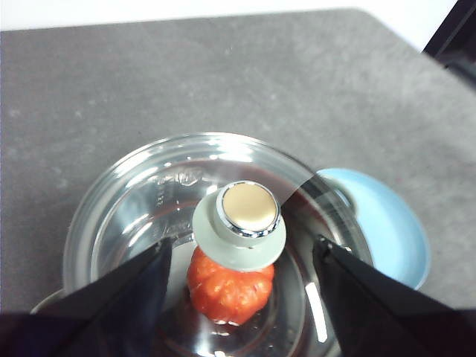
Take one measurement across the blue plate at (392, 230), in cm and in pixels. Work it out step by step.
Actual span ≈ 18.2 cm
Edges: (352, 170), (421, 284)
Apparent span = sqrt((421 - 352)^2 + (284 - 170)^2) = 133 px
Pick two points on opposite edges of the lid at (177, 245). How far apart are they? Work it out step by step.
Actual span ≈ 24.0 cm
Edges: (66, 245), (366, 245)
Apparent span = 366 - 66 = 300 px
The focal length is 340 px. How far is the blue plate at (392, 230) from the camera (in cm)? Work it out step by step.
Distance from the camera = focal length * actual span / apparent span = 340 * 18.2 / 133 = 46.5 cm
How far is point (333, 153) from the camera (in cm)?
57.2
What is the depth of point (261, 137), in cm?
55.2
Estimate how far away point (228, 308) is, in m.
0.269
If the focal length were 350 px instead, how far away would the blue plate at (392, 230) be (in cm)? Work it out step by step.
Distance from the camera = focal length * actual span / apparent span = 350 * 18.2 / 133 = 47.9 cm
